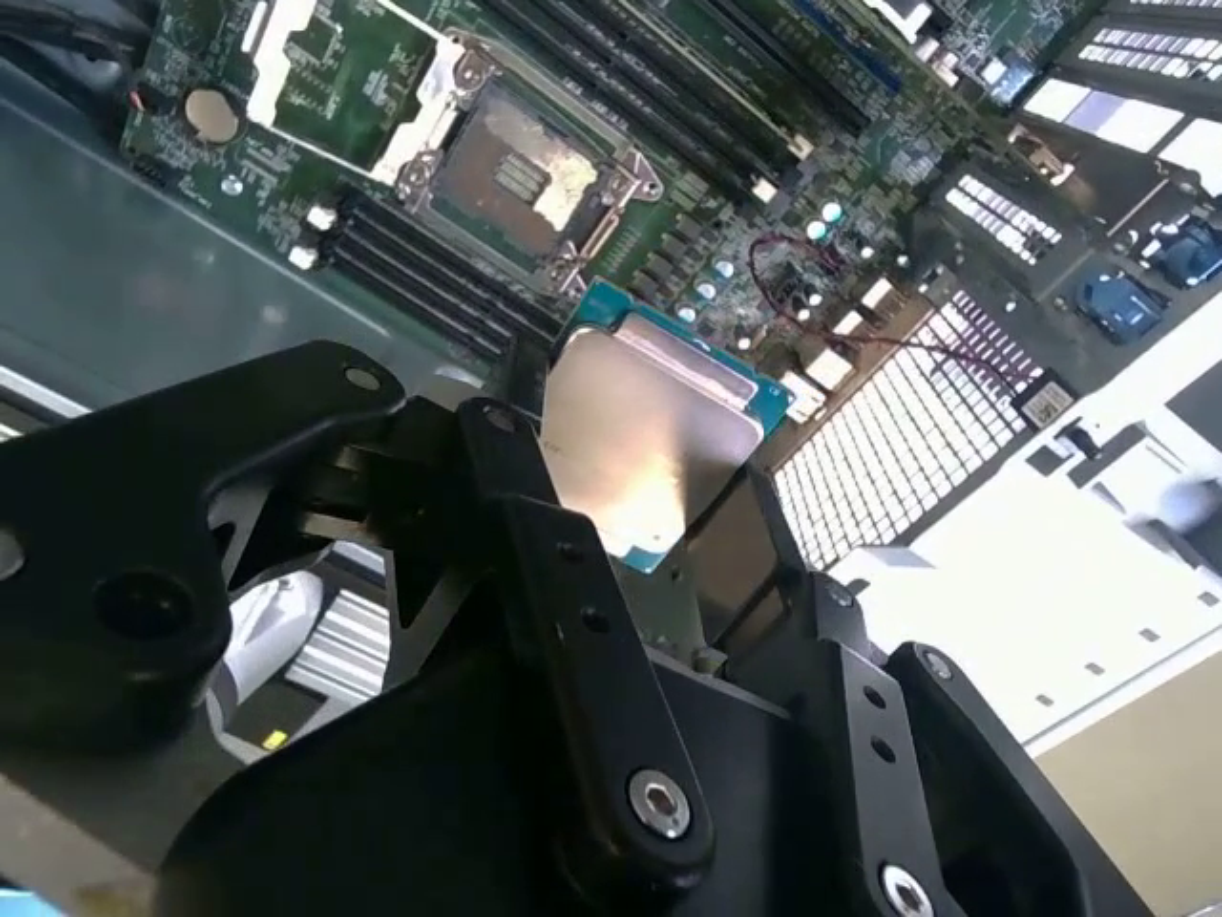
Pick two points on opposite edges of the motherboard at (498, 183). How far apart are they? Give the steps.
True size ≈ 32.3 cm
Opposite edges: (163, 183), (932, 183)
Size in the image = 932 - 163 = 769 px
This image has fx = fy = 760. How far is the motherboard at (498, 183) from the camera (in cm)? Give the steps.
Distance from the camera = focal length * true size / size in the image = 760 * 32.3 / 769 = 31.9 cm
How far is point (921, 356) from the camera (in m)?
0.29
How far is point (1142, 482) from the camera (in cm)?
40.9
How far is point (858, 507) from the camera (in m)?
0.27
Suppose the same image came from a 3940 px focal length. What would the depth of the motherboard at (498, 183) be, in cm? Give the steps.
Distance from the camera = focal length * true size / size in the image = 3940 * 32.3 / 769 = 165.5 cm
